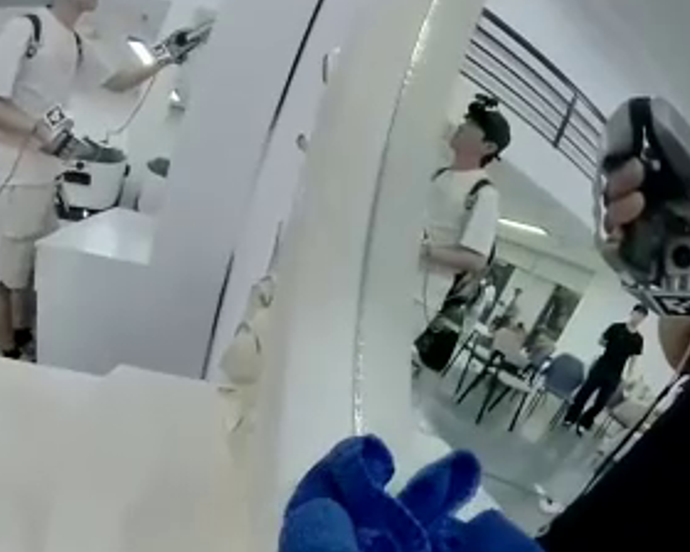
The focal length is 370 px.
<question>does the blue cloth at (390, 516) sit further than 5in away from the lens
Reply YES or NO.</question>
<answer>NO</answer>
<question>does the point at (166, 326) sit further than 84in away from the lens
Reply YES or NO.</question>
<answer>NO</answer>
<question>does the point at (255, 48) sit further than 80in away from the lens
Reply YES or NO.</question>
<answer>NO</answer>
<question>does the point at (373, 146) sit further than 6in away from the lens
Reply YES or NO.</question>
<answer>YES</answer>
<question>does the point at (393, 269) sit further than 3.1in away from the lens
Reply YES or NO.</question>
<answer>YES</answer>
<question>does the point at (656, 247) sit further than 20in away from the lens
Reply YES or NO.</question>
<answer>NO</answer>
